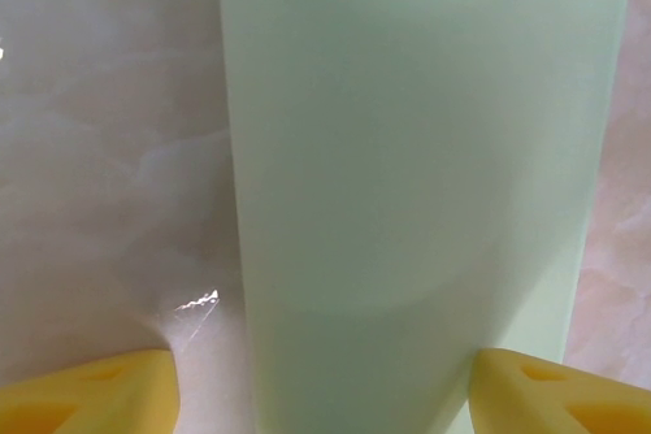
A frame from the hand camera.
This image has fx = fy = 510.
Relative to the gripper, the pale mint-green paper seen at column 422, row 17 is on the right.
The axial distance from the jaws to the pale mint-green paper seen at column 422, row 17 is 0.02 m.
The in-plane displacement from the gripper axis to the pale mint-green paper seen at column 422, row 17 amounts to 0.02 m right and 0.06 m up.
